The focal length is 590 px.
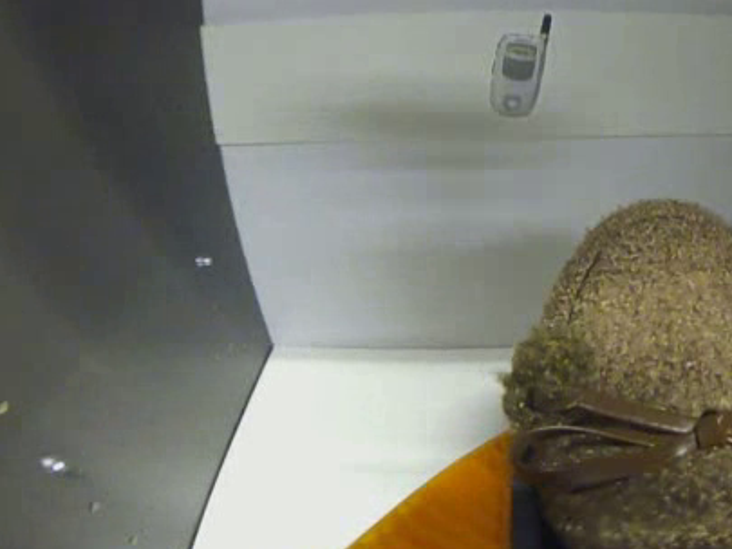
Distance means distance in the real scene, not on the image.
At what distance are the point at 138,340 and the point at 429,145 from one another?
0.17 m

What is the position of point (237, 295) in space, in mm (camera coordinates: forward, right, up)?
(336, -74, -15)

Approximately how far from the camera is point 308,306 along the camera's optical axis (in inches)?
13.98

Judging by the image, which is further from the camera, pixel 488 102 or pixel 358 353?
pixel 358 353

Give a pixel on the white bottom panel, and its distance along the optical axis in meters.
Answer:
(344, 445), 0.298 meters

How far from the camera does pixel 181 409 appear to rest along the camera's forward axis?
0.27 metres

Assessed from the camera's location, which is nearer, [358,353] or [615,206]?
[615,206]

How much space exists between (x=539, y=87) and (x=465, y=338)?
17.4cm

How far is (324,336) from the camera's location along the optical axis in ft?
1.21

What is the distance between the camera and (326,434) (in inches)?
12.10

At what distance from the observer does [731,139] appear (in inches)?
9.97

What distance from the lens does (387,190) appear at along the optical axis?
30.3 centimetres

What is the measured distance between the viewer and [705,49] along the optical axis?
0.756 ft

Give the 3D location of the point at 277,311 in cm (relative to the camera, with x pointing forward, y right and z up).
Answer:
(36.2, -5.5, -2.7)

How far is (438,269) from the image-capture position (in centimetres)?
32.5

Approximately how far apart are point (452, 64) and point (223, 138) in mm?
129

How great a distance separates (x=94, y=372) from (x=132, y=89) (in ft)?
0.43
